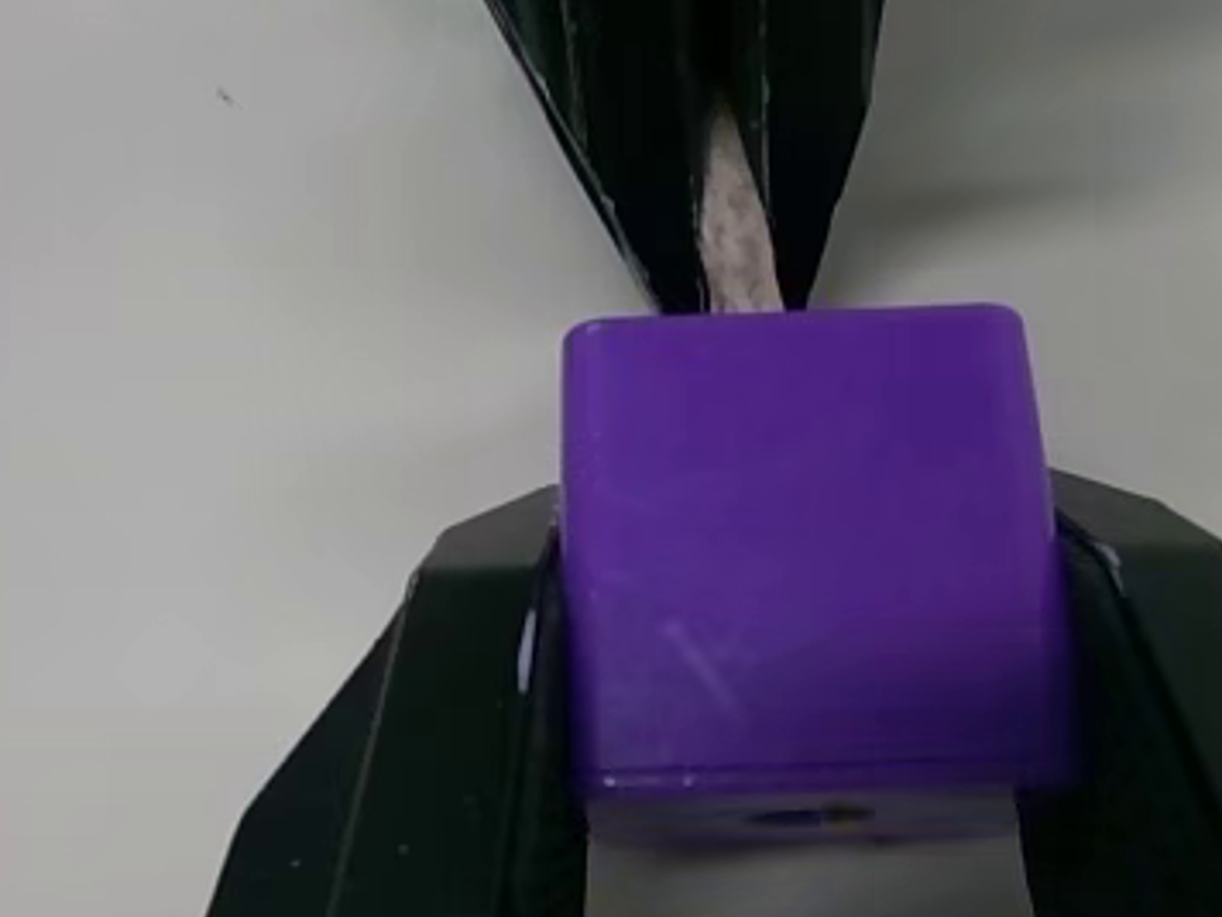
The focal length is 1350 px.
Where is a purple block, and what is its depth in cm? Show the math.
Pixel: (811, 561)
Opposite edges: (564, 583), (1055, 566)
Span in pixels = sqrt((1055 - 564)^2 + (583 - 566)^2) = 491 px
Actual span: about 2.7 cm
Distance from the camera = focal length * actual span / span in pixels = 1350 * 2.7 / 491 = 7.4 cm
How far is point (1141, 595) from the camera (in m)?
0.07
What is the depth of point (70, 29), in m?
0.13
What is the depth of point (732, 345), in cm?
8.0
